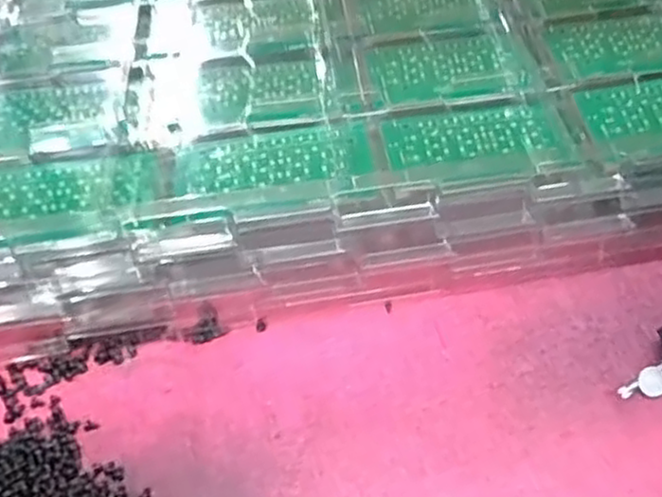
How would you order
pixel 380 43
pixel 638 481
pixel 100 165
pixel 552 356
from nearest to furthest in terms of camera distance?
pixel 638 481 < pixel 552 356 < pixel 100 165 < pixel 380 43

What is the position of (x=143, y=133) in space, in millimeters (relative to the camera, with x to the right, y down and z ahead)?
(-106, -67, 422)

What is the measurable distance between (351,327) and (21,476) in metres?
0.168

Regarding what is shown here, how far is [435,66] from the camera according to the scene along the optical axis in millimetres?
438

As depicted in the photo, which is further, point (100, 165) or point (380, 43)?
point (380, 43)

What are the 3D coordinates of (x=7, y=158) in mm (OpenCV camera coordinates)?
(-178, -52, 421)

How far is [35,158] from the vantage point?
41.9 centimetres

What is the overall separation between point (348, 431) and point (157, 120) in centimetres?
20.8

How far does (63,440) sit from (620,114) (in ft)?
1.117

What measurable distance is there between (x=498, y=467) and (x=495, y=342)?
6.5 cm

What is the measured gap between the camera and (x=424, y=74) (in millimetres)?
435

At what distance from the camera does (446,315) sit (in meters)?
0.393

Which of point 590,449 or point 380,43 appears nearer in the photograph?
point 590,449

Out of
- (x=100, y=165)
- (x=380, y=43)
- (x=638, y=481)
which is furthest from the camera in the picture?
(x=380, y=43)

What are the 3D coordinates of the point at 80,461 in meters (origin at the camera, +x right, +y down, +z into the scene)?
(-0.116, 0.099, 0.367)

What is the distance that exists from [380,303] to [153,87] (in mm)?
191

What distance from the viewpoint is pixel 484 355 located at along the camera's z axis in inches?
14.78

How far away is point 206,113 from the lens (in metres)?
0.428

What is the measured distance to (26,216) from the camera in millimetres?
392

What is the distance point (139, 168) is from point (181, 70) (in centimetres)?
8.2

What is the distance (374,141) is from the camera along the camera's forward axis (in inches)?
15.79

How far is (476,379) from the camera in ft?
1.206
